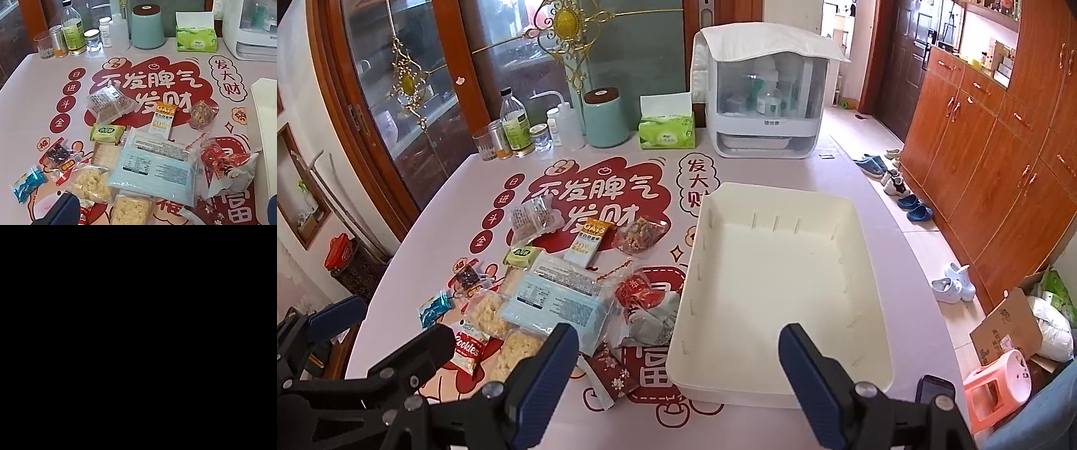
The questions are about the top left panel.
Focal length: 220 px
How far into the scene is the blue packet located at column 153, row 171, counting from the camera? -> 0.36 metres
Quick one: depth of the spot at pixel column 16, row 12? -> 1.73 metres
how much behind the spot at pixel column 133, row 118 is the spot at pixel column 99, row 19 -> 0.25 metres
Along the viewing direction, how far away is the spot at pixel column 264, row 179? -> 0.29 metres
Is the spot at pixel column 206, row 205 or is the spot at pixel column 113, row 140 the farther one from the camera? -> the spot at pixel column 113, row 140
